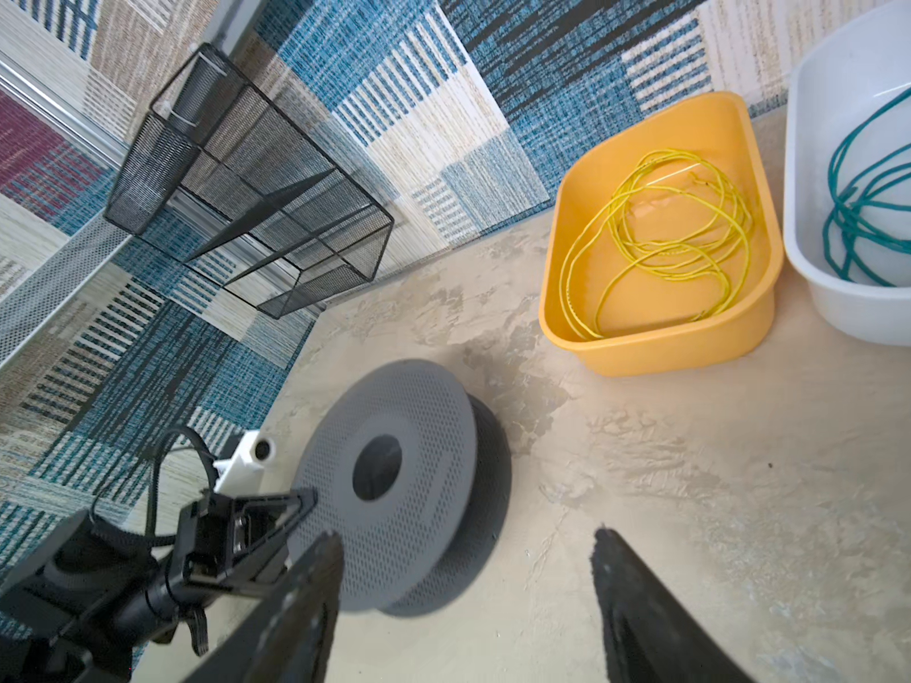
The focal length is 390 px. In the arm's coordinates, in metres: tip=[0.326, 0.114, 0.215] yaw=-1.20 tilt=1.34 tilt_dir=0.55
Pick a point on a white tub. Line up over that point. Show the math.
White tub: at (903, 319)
Spot straight below the gripper: (693, 668)
Gap right in the image: about 0.162 m
Gap up in the image: about 0.111 m
Image right, in the arm's axes = (cos(yaw), sin(yaw)) = (cos(-1.20), sin(-1.20)) = (0.362, -0.932)
Image up, in the arm's axes = (-sin(yaw), cos(yaw)) = (0.932, 0.362)
Move = gap right * image right + gap up * image up = 0.162 * (0.362, -0.932) + 0.111 * (0.932, 0.362) = (0.162, -0.111) m
New position = tip + move = (0.326, 0.114) + (0.162, -0.111) = (0.488, 0.003) m
Length of the move = sqrt(0.162^2 + (-0.111)^2) = 0.196 m
Lined up before moving (within 0.02 m)? 0.196 >= 0.02, so no
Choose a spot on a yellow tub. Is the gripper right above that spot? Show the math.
Yellow tub: at (661, 349)
Spot straight below the gripper: (693, 668)
Gap right in the image: about 0.056 m, after correcting for the viewing angle (in raw pixels, the point is left of the landing spot)
Gap up in the image: about 0.148 m
Image right, in the arm's axes = (cos(yaw), sin(yaw)) = (cos(-1.20), sin(-1.20)) = (0.362, -0.932)
Image up, in the arm's axes = (-sin(yaw), cos(yaw)) = (0.932, 0.362)
Move = gap right * image right + gap up * image up = 0.056 * (0.362, -0.932) + 0.148 * (0.932, 0.362) = (0.158, 0.001) m
New position = tip + move = (0.326, 0.114) + (0.158, 0.001) = (0.484, 0.115) m
Length of the move = sqrt(0.158^2 + 0.001^2) = 0.158 m
Lined up (within 0.02 m)? 0.158 >= 0.02, so no
